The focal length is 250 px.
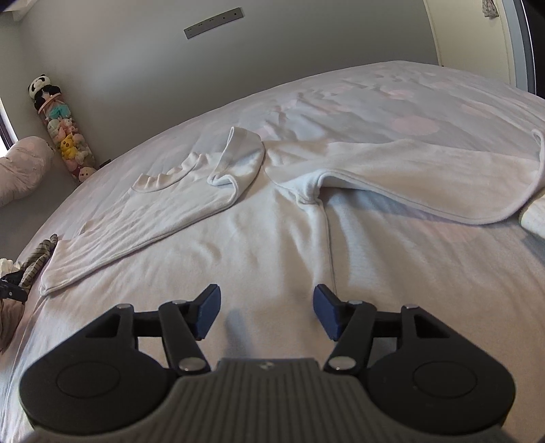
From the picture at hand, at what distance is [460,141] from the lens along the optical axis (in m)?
0.23

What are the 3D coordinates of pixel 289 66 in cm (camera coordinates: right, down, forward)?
(14.0, -113.5, 151.4)

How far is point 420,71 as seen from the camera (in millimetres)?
580

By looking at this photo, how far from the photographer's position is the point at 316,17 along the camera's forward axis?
4.230 feet

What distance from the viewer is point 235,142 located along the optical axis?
0.32m

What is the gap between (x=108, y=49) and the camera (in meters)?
1.28

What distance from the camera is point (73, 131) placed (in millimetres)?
1523

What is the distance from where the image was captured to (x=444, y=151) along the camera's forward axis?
8.82 inches

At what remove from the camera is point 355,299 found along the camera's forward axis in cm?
14.4

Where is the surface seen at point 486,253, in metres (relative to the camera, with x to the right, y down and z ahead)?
(0.148, 0.016, 0.126)

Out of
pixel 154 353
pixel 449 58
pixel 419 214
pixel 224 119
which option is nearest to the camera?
pixel 154 353

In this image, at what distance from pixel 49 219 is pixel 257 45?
1.62 m

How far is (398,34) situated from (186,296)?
2158 mm

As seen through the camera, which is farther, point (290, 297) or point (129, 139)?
point (129, 139)

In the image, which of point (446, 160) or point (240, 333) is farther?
point (446, 160)

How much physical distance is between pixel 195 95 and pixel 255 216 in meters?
1.75

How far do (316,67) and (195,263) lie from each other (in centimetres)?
179.5

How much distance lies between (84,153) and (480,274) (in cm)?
236.7

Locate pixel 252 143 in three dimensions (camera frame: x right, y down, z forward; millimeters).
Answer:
(-22, -114, 326)

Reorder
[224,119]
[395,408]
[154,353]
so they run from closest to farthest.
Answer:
1. [395,408]
2. [154,353]
3. [224,119]

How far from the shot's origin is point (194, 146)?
0.55m

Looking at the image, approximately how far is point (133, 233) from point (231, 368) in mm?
316
